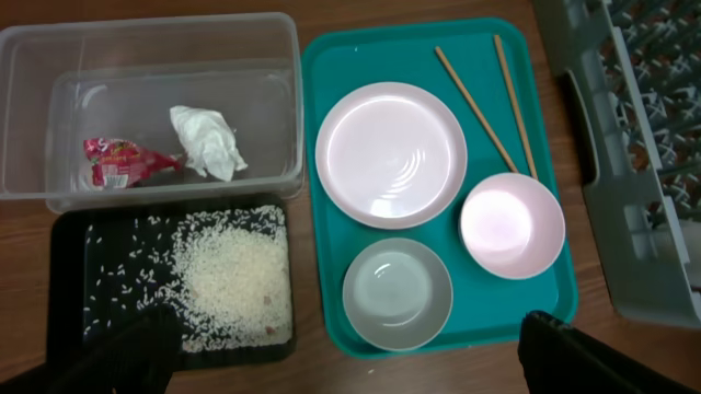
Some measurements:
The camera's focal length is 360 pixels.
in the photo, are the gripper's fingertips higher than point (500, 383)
Yes.
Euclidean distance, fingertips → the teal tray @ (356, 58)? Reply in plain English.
About 43.9 cm.
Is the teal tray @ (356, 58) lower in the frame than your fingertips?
No.
